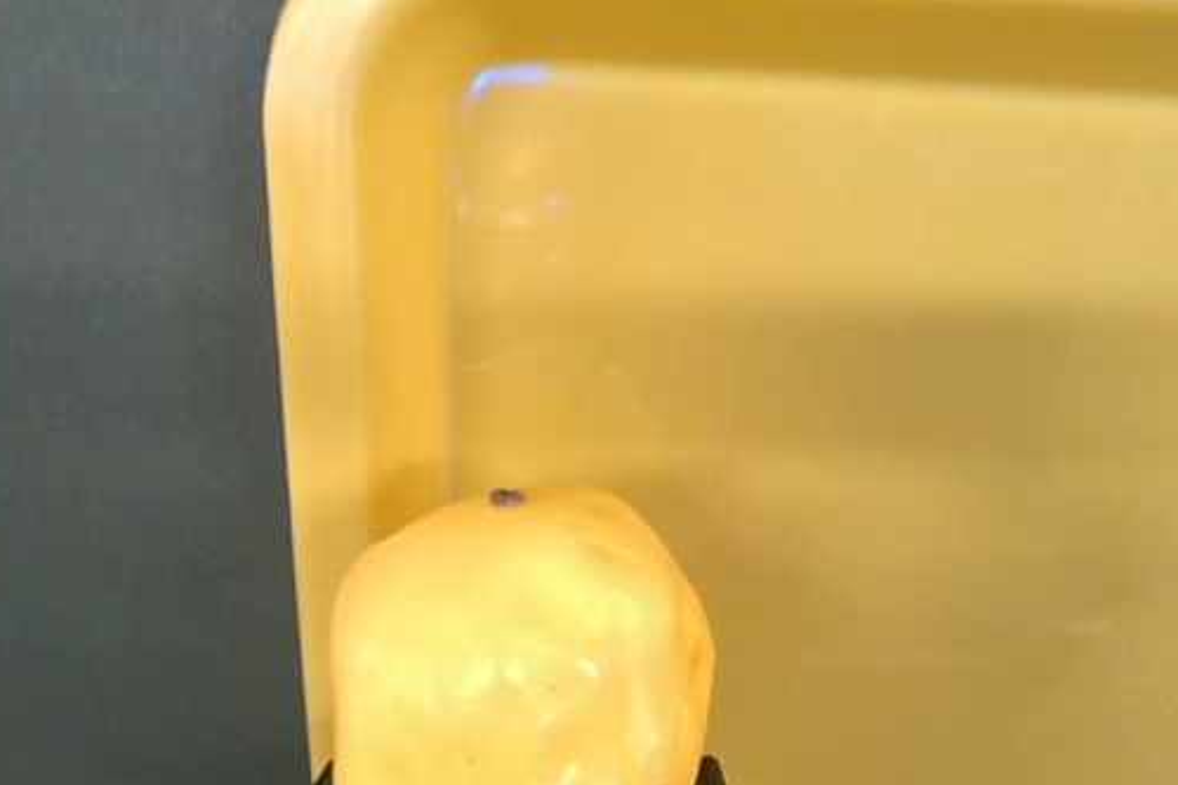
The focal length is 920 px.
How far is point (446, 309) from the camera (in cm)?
16.8
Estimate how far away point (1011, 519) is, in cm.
18.9
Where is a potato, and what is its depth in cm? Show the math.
Location: (524, 651)
Endpoints: (335, 766), (696, 766)
Span in pixels = 696 - 335 = 361 px
Real span ≈ 5.2 cm
Depth = focal length * real span / span in pixels = 920 * 5.2 / 361 = 13.3 cm
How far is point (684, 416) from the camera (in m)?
0.179
